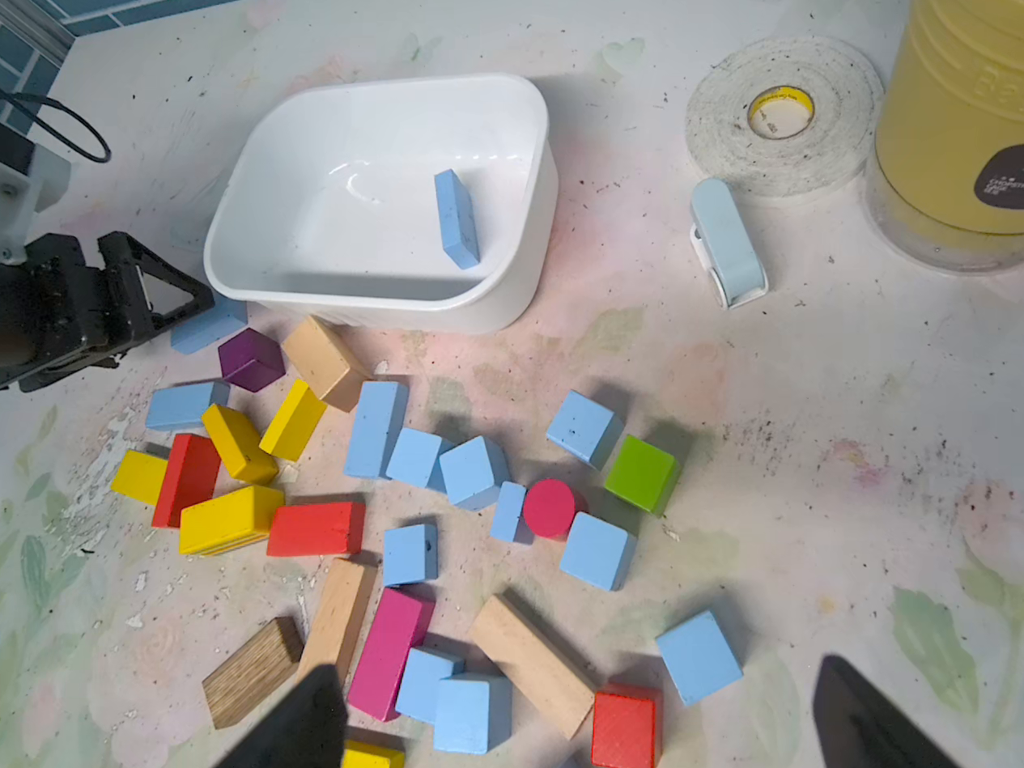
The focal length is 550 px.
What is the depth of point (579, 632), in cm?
30.2
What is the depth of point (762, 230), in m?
0.350
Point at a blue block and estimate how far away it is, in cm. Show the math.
Pixel: (695, 651)
Opposite edges: (669, 672), (727, 642)
Apparent span = √((727 − 669)² + (672 − 642)²) = 65 px
Physical span ≈ 3.0 cm
Depth = focal length × physical span ÷ apparent span = 550 × 3.0 ÷ 65 = 25.4 cm
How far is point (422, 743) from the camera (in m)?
0.305
